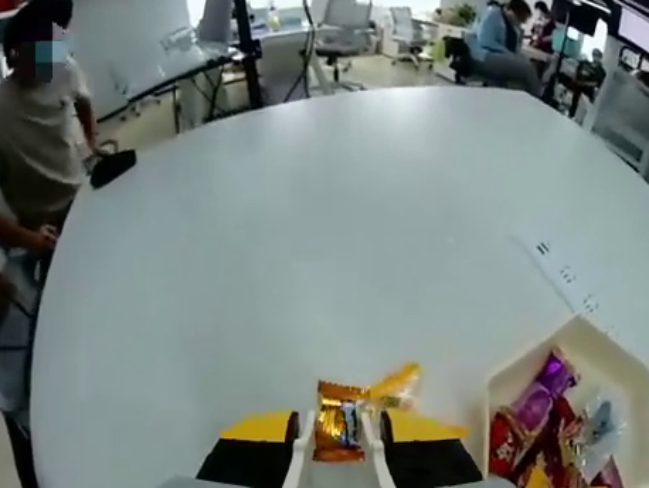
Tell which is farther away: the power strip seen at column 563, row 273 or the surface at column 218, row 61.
surface at column 218, row 61
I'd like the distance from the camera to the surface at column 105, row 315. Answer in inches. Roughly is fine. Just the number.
9
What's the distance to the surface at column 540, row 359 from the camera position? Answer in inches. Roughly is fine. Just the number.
7
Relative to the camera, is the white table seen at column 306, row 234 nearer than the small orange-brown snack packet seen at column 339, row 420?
no
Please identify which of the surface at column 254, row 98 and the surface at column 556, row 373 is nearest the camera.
surface at column 556, row 373
